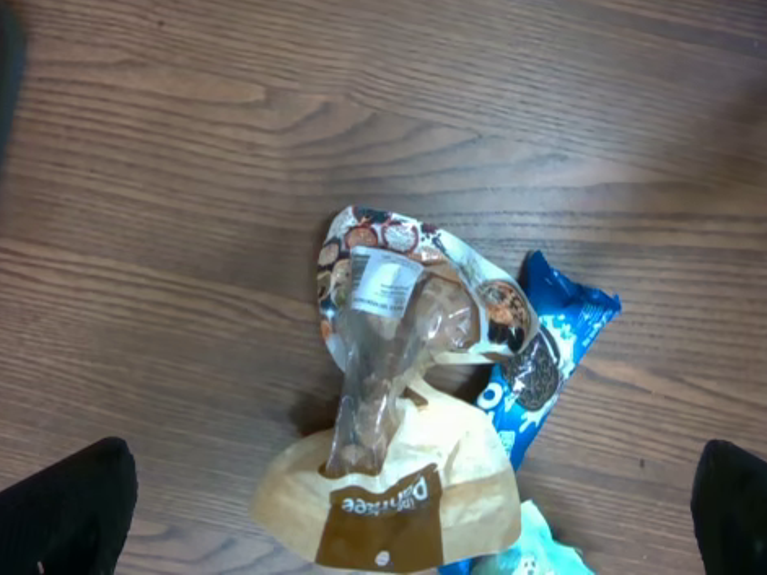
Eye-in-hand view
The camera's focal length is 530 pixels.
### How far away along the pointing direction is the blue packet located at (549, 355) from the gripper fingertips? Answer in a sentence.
The approach depth from the fingertips to the blue packet located at (549, 355) is about 17.8 centimeters.

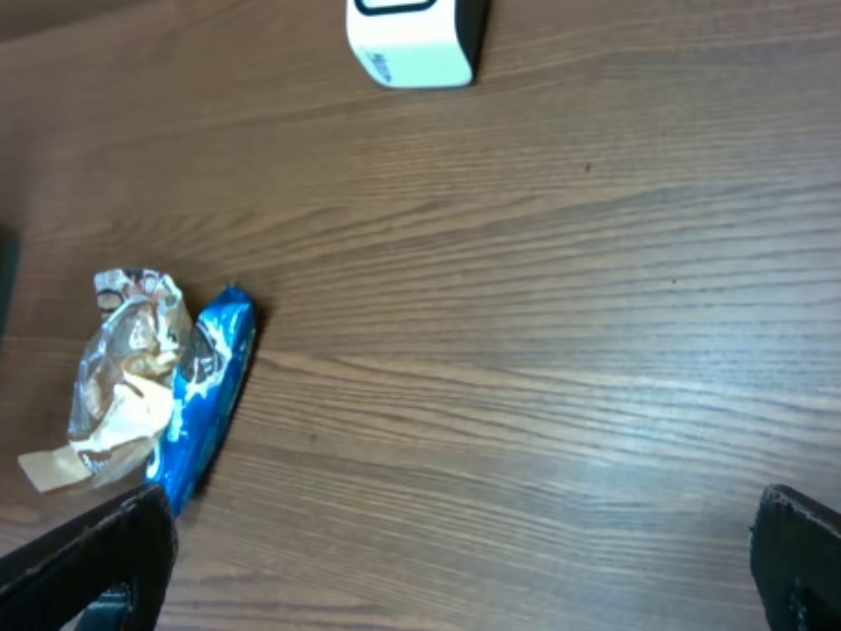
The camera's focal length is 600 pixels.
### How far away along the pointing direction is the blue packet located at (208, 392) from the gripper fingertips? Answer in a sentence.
The approach depth from the fingertips to the blue packet located at (208, 392) is about 31.1 centimeters.

